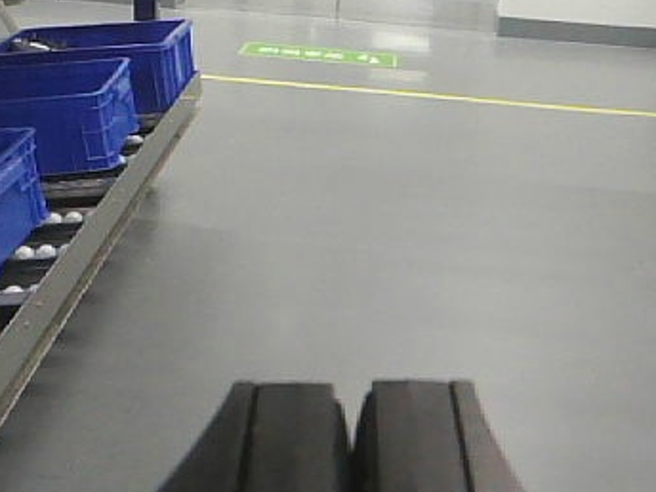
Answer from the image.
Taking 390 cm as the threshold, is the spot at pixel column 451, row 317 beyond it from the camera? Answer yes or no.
no
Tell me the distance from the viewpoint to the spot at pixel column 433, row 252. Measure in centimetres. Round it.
about 246 cm
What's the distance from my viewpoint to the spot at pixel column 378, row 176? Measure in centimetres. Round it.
about 299 cm
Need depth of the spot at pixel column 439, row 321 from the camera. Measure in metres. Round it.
about 2.12 m
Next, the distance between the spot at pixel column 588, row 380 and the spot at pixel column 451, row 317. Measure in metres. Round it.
about 0.34 m
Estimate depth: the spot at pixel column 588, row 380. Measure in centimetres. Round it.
about 194 cm
